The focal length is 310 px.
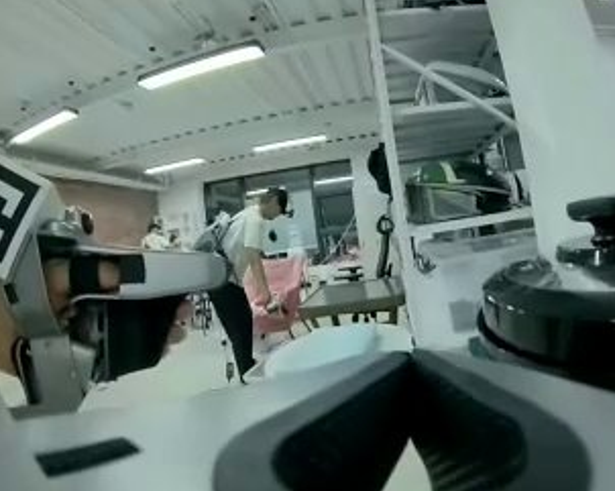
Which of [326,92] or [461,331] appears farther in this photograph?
[326,92]

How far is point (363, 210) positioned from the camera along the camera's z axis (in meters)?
5.09

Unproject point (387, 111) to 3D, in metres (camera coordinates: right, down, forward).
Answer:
(0.253, -0.451, 0.938)

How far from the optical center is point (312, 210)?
5326 millimetres

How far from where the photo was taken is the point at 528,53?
0.62m

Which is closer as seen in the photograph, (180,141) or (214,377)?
(214,377)

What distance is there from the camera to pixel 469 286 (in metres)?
1.01

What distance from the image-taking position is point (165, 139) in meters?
5.03

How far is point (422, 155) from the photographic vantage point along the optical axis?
168.7 cm

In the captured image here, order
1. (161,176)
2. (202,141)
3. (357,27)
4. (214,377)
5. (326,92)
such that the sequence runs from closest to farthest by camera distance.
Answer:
1. (357,27)
2. (214,377)
3. (326,92)
4. (202,141)
5. (161,176)

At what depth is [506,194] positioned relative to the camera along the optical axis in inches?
37.89

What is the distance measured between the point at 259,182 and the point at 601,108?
5.18 m

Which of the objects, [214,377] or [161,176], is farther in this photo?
[161,176]

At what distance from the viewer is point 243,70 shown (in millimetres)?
3110

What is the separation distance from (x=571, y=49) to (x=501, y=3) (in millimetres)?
301

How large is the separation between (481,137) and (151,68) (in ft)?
10.58

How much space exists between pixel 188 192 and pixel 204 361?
3343mm

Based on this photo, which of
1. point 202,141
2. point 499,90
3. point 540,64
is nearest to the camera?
point 540,64

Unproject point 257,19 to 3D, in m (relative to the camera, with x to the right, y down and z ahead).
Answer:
(-0.540, -1.875, 2.276)

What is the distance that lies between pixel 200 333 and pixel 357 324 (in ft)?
11.80

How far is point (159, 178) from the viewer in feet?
18.45

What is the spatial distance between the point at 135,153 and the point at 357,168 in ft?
12.72

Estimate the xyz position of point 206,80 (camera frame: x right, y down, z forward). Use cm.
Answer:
(-123.2, -179.8, 327.2)
